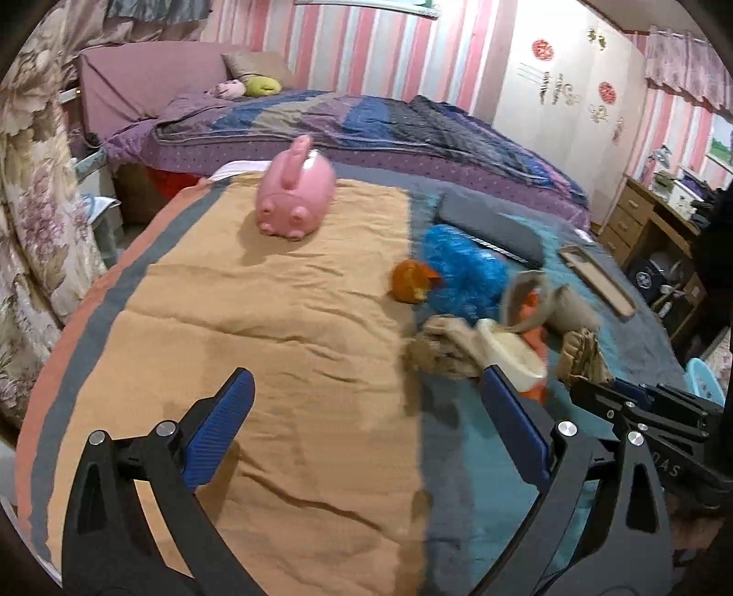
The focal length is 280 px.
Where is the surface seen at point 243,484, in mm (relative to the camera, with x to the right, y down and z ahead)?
(-59, 93, 103)

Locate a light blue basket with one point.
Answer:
(703, 378)

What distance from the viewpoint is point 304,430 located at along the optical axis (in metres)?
0.135

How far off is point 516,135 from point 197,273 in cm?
242.1

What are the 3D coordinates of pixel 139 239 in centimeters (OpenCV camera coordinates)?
(-24.0, -5.6, 22.5)

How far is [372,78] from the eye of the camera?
6.896ft

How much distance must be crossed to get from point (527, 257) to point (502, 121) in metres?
2.127

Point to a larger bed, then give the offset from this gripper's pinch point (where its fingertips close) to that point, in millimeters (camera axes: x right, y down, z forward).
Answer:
(366, 123), offset (2, -592, 692)

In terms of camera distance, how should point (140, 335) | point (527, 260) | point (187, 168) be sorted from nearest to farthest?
1. point (140, 335)
2. point (527, 260)
3. point (187, 168)

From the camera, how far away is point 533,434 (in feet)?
0.216

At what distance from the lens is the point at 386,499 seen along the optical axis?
4.42 inches

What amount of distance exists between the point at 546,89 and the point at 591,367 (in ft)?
8.148

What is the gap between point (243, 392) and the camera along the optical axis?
0.099 metres

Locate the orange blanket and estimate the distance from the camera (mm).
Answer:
[257, 330], 179 mm

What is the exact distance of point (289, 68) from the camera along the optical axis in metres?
2.016

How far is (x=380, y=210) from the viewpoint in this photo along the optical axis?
0.323 metres

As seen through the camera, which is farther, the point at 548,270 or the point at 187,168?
the point at 187,168

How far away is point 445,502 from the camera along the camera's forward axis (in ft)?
0.372

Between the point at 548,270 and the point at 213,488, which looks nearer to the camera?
the point at 213,488

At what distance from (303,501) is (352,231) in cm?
24.5

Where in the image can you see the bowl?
(511, 355)

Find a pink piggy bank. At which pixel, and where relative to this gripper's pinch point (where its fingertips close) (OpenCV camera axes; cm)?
[295, 199], offset (-6.2, -11.6, 10.4)
